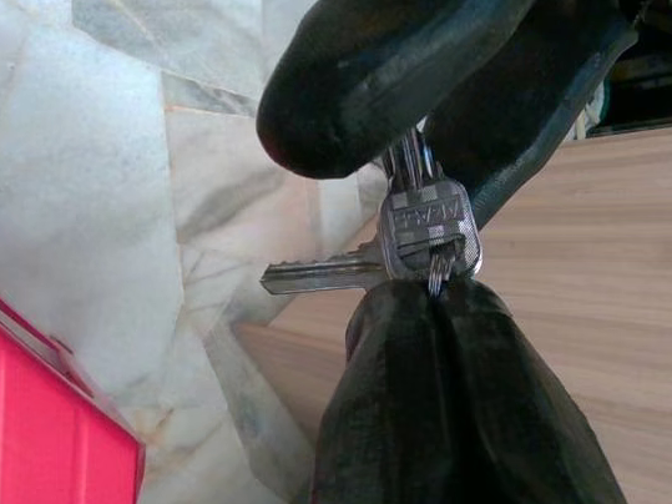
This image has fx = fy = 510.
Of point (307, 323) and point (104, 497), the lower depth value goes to point (104, 497).
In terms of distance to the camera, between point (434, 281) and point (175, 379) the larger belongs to point (175, 379).
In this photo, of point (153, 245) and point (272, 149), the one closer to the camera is point (272, 149).
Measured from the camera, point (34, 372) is 312 mm away.
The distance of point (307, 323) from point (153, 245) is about 278 mm.
